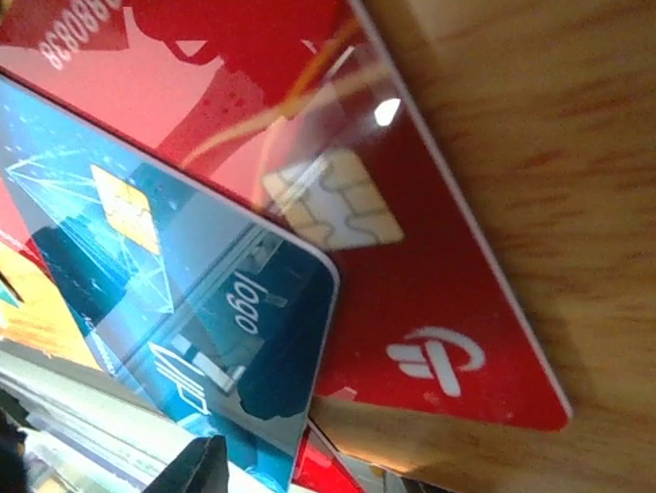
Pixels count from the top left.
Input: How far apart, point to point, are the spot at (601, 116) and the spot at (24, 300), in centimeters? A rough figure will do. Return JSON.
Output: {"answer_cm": 13}
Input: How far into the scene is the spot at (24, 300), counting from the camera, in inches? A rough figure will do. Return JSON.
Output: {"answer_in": 5}
